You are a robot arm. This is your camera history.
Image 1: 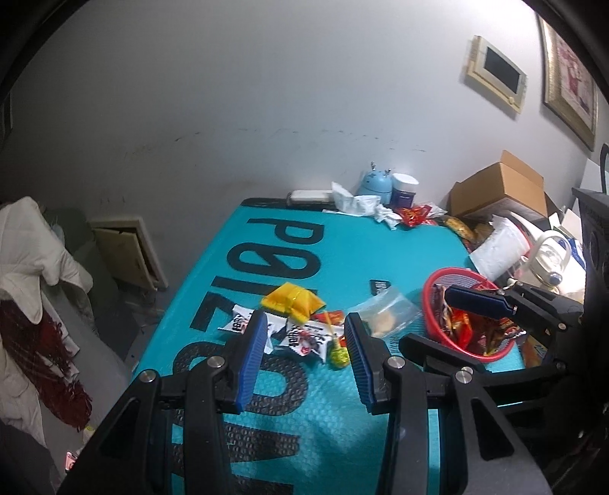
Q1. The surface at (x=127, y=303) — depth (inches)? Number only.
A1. 41.9

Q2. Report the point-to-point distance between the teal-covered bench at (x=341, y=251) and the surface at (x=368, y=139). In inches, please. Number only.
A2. 12.5

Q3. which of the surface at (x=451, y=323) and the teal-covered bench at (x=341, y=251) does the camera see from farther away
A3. teal-covered bench at (x=341, y=251)

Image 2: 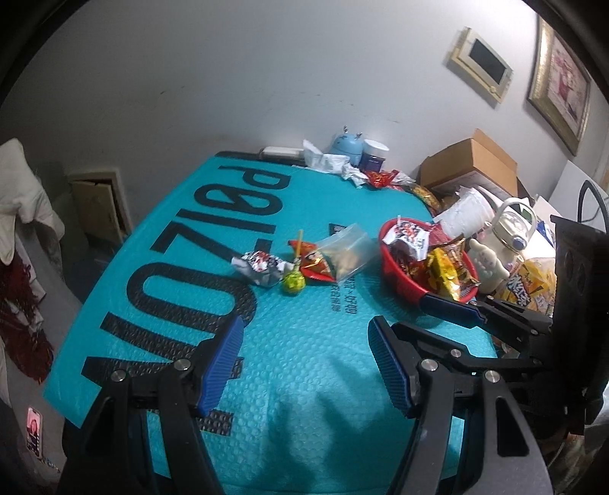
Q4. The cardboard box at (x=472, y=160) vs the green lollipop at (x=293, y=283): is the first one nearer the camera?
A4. No

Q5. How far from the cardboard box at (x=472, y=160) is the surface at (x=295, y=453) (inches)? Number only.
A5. 24.8

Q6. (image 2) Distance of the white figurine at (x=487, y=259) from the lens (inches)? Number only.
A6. 12.3

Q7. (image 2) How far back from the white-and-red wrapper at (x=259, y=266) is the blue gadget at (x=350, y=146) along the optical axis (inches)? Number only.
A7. 10.9

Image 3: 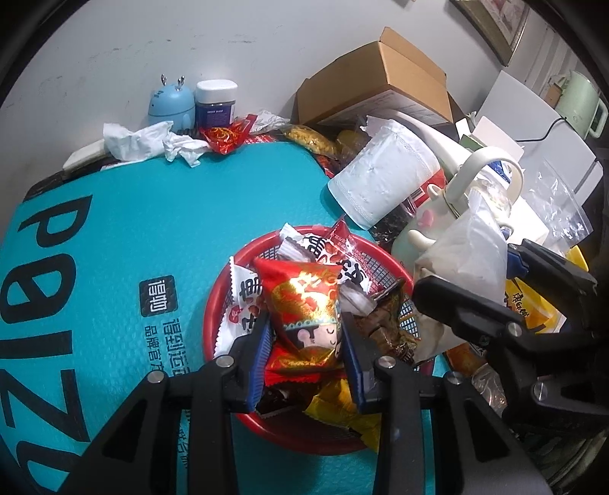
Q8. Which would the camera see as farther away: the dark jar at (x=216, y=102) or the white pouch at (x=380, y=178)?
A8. dark jar

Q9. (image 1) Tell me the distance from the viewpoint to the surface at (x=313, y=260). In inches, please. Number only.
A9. 16.9

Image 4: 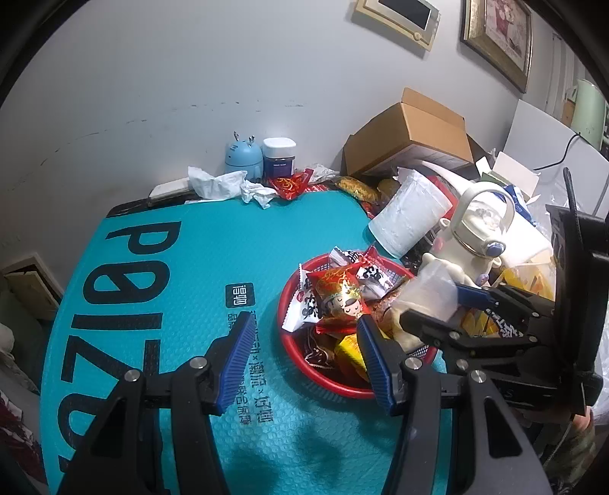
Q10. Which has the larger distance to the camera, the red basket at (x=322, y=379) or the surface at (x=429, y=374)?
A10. red basket at (x=322, y=379)

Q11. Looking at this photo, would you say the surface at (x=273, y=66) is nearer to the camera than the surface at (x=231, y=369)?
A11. No

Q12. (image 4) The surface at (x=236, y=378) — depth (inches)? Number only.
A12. 3.3

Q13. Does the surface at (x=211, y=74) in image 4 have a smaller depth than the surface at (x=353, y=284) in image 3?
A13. No

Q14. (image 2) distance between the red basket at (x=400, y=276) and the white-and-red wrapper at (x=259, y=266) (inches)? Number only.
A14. 6.7

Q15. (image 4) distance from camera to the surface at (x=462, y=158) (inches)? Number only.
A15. 15.6

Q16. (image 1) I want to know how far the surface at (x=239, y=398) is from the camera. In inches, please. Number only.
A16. 2.6

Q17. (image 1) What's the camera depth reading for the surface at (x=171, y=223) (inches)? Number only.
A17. 28.6

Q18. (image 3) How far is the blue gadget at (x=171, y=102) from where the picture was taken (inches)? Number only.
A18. 10.1

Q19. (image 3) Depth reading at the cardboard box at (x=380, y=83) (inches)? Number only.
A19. 9.7

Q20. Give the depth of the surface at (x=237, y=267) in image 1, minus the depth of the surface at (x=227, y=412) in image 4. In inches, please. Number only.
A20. 8.2

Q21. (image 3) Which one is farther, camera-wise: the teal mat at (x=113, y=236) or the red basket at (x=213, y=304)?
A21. teal mat

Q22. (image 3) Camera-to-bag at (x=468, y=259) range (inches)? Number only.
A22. 3.1

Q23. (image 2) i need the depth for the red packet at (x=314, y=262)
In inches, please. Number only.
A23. 11.6

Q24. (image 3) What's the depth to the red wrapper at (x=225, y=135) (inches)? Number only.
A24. 12.1

